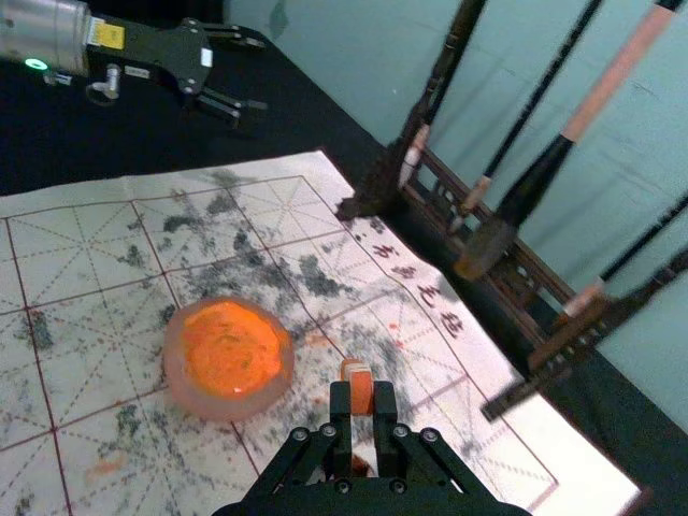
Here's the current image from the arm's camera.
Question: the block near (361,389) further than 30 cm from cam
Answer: No.

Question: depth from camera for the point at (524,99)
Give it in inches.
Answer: 17.3 in.

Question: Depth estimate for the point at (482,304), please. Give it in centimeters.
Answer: 42.9 cm.

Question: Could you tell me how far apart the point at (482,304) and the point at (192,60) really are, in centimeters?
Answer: 35.4 cm.

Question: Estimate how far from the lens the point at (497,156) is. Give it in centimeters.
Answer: 33.8 cm.

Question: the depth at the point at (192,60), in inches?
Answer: 14.3 in.

